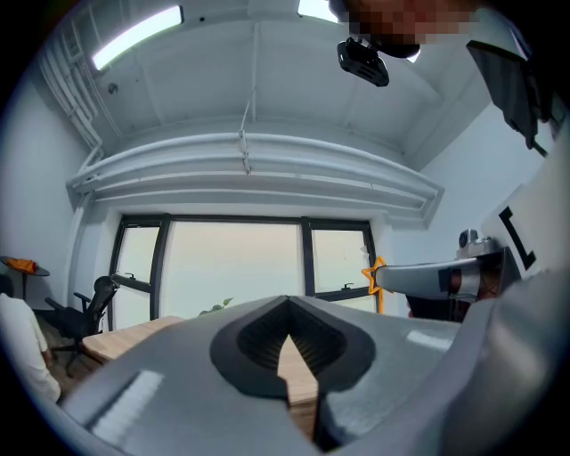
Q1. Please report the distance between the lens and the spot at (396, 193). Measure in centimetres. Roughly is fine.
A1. About 136 centimetres

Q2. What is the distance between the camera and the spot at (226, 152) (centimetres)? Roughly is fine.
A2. About 93 centimetres

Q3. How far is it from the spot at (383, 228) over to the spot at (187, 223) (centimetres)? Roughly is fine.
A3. About 225 centimetres

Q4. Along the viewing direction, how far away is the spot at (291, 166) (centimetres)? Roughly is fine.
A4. About 103 centimetres

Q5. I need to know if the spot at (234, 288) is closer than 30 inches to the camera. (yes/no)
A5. No

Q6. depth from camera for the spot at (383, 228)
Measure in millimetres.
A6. About 1335 millimetres

